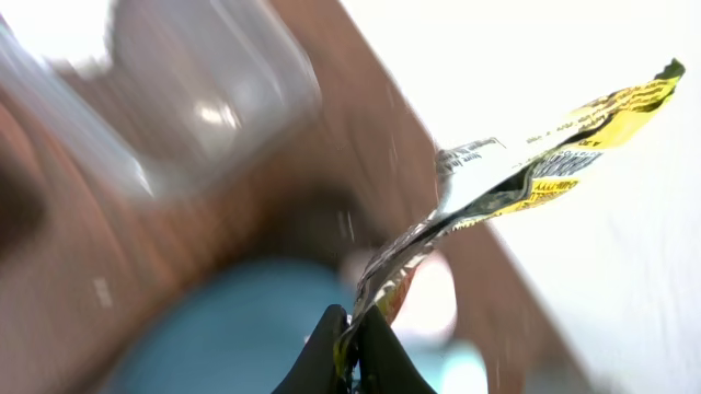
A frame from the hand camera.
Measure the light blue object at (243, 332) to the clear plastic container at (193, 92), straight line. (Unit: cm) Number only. 18.9
